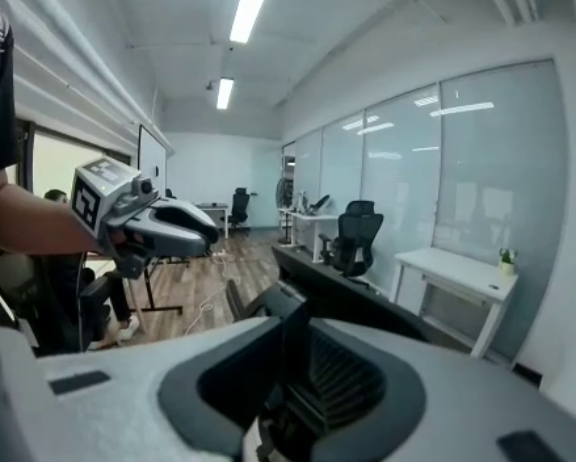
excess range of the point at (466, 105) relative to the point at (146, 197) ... 90.0 centimeters.
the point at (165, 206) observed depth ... 25.9 centimeters.
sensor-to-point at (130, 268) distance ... 21.0 centimeters.
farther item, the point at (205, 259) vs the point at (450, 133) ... The point at (205, 259).
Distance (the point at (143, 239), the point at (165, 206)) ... 7.4 centimeters.
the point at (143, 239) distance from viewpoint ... 20.1 centimeters.
